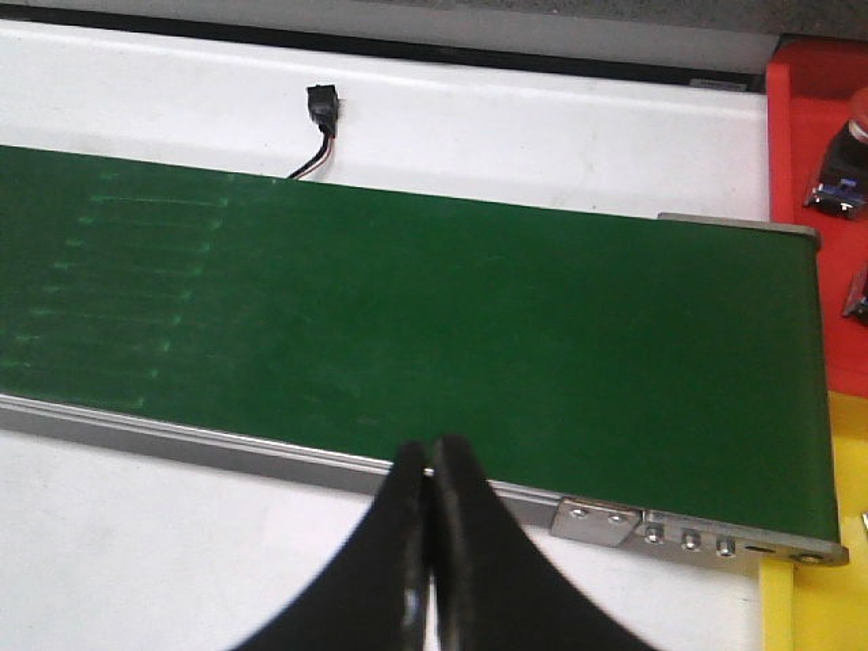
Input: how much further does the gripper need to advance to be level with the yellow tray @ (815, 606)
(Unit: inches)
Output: 5.9 in.
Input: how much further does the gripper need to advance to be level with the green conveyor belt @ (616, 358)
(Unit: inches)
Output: 7.3 in.
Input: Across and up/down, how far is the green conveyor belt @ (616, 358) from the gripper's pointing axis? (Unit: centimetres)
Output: Right 8.2 cm, down 5.9 cm.
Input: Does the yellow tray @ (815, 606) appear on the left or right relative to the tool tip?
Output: Right.
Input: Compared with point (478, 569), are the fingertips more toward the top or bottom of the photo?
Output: Top.
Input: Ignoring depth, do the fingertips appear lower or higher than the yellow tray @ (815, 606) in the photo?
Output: Higher.
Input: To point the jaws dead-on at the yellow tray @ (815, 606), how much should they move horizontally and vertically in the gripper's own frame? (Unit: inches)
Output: Right 7.0 in, down 6.7 in.
